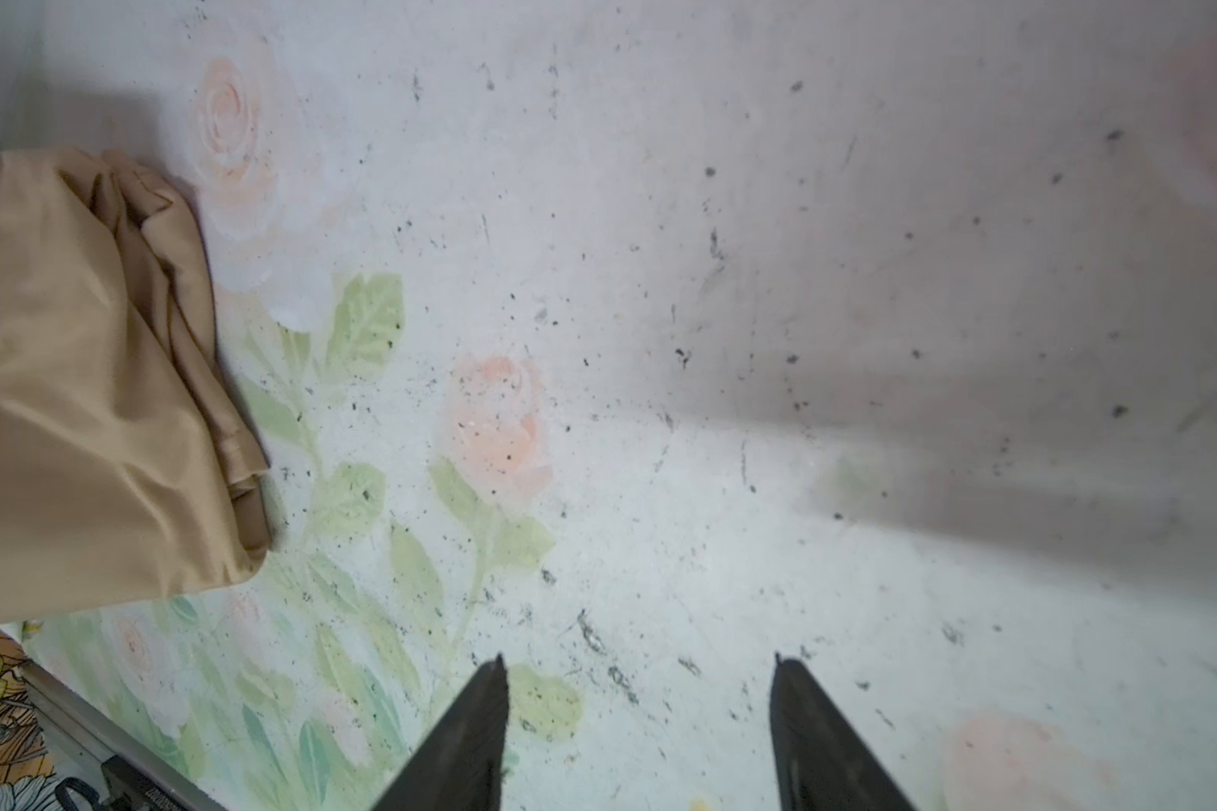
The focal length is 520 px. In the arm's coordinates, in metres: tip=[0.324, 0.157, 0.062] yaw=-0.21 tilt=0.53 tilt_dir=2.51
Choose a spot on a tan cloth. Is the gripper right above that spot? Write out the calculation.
Tan cloth: pixel (88, 450)
Going straight down, the gripper lands at: (723, 553)
Offset right in the picture ≈ -0.260 m
Offset up in the picture ≈ -0.003 m
Picture right, in the arm's axes = (cos(yaw), sin(yaw)) = (cos(-0.21), sin(-0.21)) = (0.978, -0.208)
Picture up, in the arm's axes = (-sin(yaw), cos(yaw)) = (0.208, 0.978)
Move = offset right * picture right + offset up * picture up = -0.260 * (0.978, -0.208) + (-0.003) * (0.208, 0.978) = (-0.255, 0.051) m
Target = tip + move = (0.324, 0.157) + (-0.255, 0.051) = (0.069, 0.208) m
Distance to move = sqrt((-0.255)^2 + 0.051^2) = 0.260 m
Lined up (within 0.02 m)? 0.260 >= 0.02, so no
